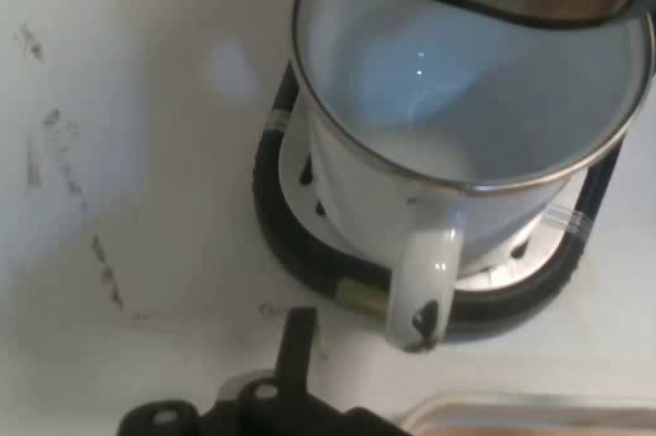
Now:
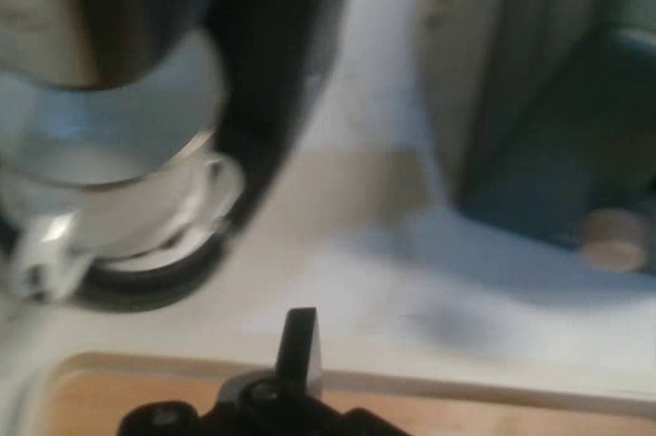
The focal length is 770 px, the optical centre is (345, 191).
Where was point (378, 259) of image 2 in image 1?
out of view
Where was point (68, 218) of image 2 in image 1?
[460, 231]
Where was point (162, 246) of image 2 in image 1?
[513, 255]
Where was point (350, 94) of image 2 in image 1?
out of view
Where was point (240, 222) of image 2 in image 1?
[595, 213]
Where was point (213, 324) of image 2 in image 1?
[575, 352]
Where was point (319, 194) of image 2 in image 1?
out of view
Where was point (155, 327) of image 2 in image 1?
[500, 359]
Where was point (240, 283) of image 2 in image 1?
[596, 294]
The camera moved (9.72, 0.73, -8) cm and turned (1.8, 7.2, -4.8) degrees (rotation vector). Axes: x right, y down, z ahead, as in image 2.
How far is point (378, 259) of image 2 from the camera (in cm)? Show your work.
Match in image 1: out of view, so can't triangulate
Depth ≈ 37.4 cm
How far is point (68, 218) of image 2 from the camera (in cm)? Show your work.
Match in image 1: (460, 231)
Lens distortion: small
With the camera's turn undone = (460, 231) rotated by (-1.8, -7.2, 4.8) degrees = (358, 260)
Parallax in x = 358 - 68 = 290 px
Pixels from centre = 358 - 345 = 13 px
Depth = (focal length · move right - pixels from centre · move ahead) / parallax = (770 · 9.72 - 13 · (-8)) / 290 = (7484.4 - (-104)) / 290 = 7588.4 / 290 = 26.2 cm
